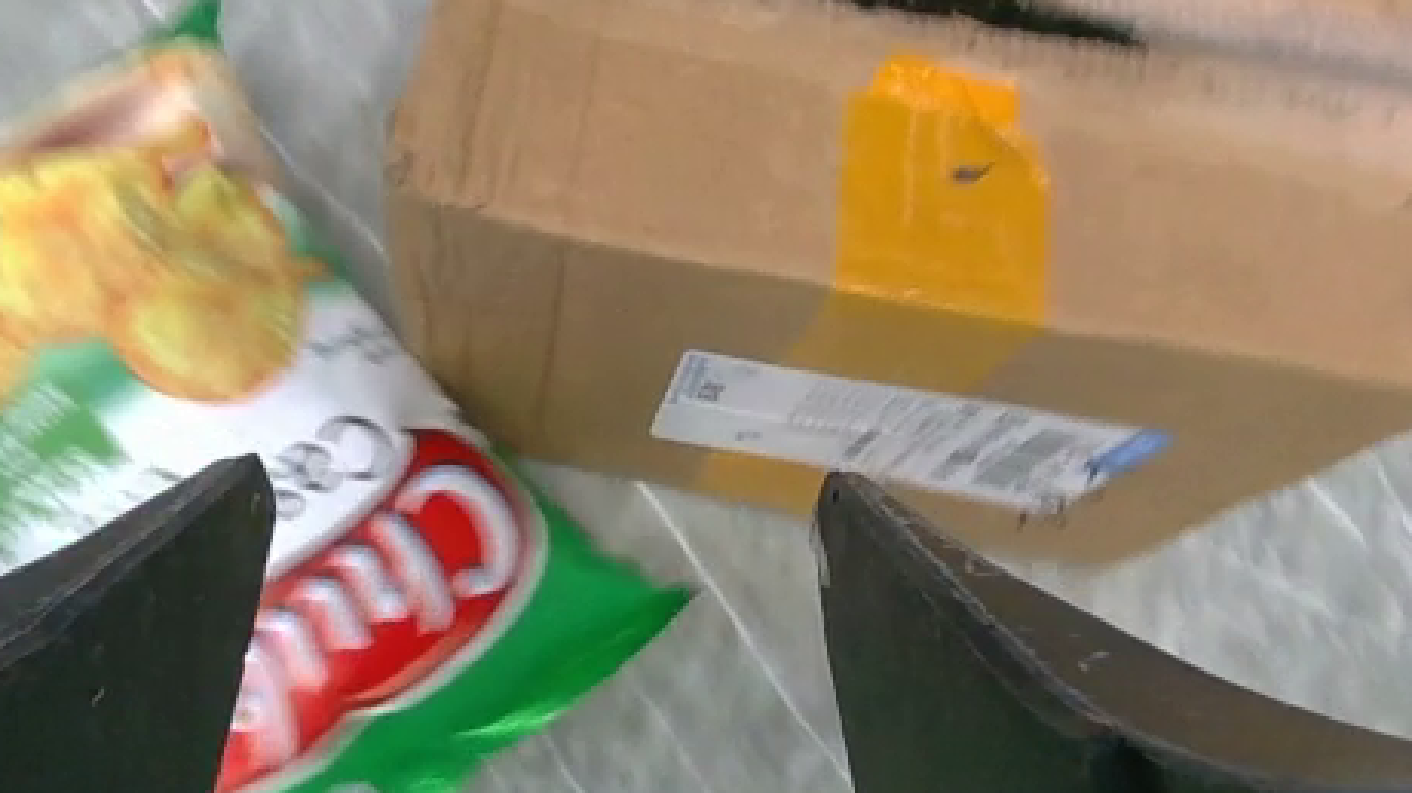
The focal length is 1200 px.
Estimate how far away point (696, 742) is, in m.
0.389
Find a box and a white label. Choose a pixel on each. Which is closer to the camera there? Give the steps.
Box: pixel (975, 151), depth ≈ 26.9 cm
White label: pixel (1015, 457), depth ≈ 33.3 cm
Compare the depths: 26.9 < 33.3
Answer: box
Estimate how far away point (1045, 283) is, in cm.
25.7
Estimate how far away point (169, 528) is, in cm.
11.6
